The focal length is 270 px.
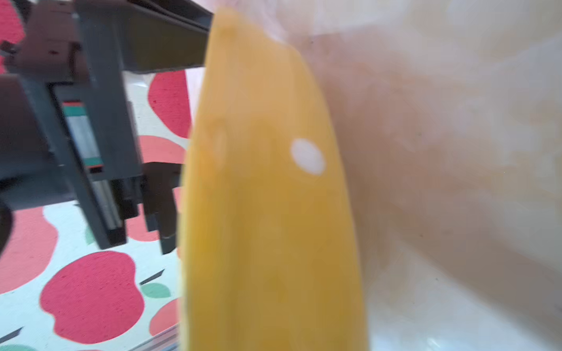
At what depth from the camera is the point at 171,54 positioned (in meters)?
0.11

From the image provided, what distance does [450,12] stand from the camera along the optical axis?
8.0 centimetres

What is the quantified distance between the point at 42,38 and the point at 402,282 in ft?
0.55

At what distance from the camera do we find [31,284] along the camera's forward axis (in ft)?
1.44

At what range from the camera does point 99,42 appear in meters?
0.09

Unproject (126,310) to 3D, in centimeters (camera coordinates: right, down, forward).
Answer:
(-29.0, 24.0, 53.5)

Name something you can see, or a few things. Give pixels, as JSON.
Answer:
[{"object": "yellow plate", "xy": [271, 236]}]

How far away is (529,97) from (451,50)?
0.03m

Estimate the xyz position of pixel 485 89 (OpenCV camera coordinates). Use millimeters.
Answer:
(63, -25, 75)

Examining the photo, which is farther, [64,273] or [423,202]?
[64,273]

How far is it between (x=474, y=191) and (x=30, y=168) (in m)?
0.17

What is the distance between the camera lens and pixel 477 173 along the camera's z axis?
0.08 meters

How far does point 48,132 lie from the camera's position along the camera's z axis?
0.342ft

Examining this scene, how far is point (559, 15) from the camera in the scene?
58 millimetres

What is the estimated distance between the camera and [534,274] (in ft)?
0.24

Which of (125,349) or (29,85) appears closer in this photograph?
(29,85)

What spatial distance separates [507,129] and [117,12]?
0.410 feet

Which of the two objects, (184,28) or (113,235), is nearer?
(184,28)
